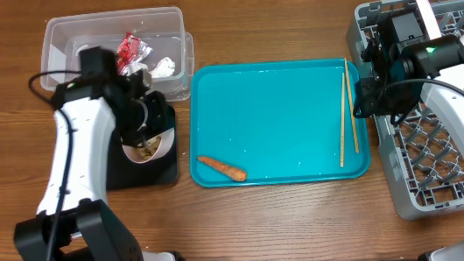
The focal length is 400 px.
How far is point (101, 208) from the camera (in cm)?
41.4
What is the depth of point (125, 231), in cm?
46.0
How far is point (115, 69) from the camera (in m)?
0.664
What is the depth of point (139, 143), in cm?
74.9
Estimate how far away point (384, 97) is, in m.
0.673
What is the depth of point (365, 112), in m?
0.693
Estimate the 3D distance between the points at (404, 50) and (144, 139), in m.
0.484
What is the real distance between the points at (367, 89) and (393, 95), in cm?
5.6
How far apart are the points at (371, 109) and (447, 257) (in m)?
0.260
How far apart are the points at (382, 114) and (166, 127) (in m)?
0.394
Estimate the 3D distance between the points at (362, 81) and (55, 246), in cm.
51.2
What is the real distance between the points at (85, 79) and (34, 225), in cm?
23.0
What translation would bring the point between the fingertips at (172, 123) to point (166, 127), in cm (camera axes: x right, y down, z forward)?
1.1, 0.5, -7.7
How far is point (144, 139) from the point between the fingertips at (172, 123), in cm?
9.1
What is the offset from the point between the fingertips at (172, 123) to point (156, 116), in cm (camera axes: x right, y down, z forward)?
-0.1, -1.7, -10.2
